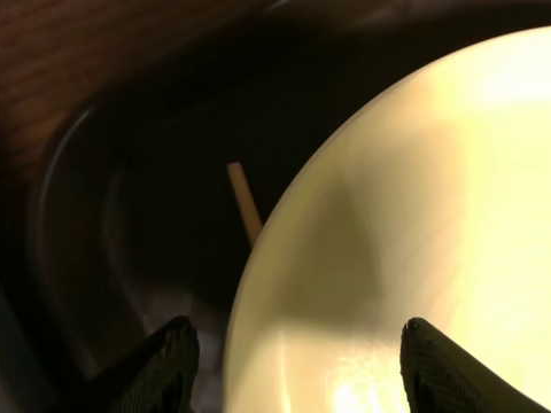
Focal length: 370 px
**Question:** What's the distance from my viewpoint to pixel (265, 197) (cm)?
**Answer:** About 11.8 cm.

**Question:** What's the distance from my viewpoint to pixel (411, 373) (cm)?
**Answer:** About 8.2 cm.

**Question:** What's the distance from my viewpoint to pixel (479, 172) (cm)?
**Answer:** About 11.0 cm.

